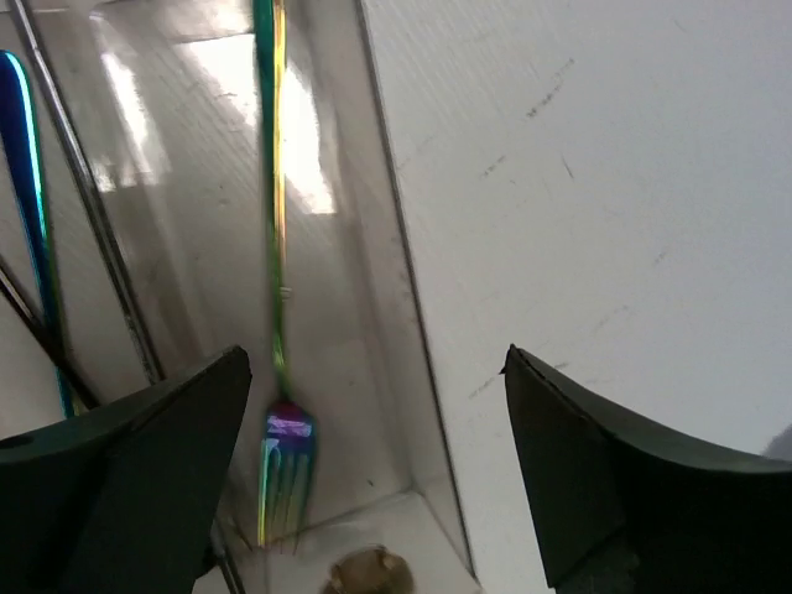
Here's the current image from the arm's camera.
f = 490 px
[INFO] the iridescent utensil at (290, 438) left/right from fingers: Left 0.039 m
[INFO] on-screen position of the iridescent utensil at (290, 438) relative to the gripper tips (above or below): Below
